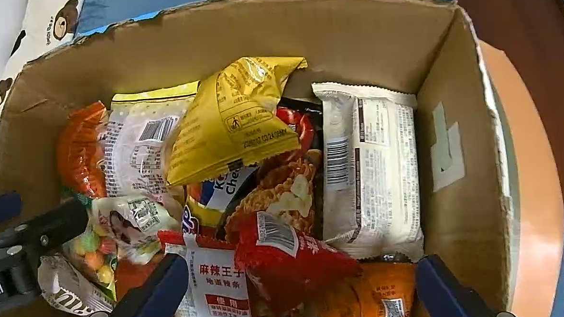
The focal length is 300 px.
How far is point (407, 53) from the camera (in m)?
0.155
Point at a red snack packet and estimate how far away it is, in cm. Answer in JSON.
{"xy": [288, 264], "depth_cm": 13.2}
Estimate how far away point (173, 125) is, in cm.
19.2
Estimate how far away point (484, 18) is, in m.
1.017
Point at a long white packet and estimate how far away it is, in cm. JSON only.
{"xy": [370, 148], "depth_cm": 16.4}
